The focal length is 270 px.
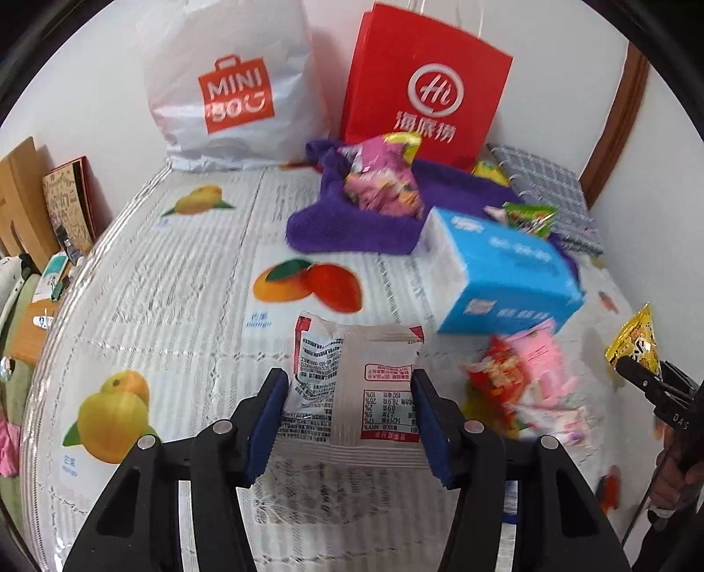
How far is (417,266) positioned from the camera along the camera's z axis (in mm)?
235

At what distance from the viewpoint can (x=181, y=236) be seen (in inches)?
8.46

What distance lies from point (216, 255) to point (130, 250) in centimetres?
9.8

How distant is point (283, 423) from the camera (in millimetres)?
99

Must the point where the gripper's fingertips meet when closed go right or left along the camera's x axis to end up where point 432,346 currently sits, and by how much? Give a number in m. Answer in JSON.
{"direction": "right", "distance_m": 0.062}

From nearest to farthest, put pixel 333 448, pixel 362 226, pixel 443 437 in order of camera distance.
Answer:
pixel 443 437
pixel 333 448
pixel 362 226

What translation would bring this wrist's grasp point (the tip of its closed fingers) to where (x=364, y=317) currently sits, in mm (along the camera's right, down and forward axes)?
(13, -26, 62)

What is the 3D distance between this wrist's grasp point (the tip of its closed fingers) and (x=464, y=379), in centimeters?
9.5

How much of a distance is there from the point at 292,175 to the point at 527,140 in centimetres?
53.2

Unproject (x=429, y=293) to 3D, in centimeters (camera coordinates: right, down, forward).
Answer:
(6.7, -1.0, 21.2)

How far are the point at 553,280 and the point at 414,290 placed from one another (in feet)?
0.412

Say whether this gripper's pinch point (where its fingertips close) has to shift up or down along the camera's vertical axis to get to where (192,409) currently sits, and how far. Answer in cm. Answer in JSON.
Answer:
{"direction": "down", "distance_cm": 2.4}

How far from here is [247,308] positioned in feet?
0.587

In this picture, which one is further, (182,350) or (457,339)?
(457,339)

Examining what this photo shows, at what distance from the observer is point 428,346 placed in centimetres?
18.5

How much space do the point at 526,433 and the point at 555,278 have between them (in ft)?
0.423

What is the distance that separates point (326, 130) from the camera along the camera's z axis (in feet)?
1.109

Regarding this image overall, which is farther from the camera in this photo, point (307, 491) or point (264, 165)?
point (264, 165)

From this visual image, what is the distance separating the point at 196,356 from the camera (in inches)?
5.85

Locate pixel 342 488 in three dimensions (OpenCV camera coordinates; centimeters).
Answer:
(-0.2, 9.3, 11.6)

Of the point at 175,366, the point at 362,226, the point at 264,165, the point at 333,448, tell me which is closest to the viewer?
the point at 333,448

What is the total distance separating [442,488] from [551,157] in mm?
732

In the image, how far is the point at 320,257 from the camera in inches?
8.80

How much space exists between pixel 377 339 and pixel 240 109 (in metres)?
0.322

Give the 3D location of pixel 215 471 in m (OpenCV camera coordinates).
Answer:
(-0.033, 0.042, 0.053)

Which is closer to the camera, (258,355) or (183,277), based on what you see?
(258,355)

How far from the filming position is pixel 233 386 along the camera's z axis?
0.468 ft
